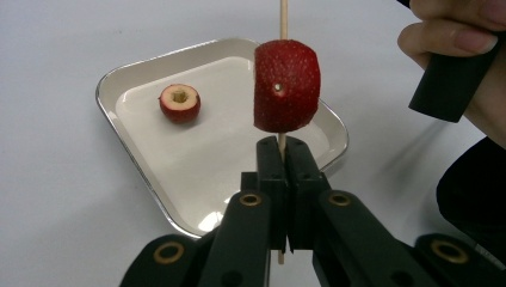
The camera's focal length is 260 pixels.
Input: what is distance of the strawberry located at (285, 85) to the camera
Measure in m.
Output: Estimated at 0.080 metres.
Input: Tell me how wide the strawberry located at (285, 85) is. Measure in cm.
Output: It measures about 2.1 centimetres.
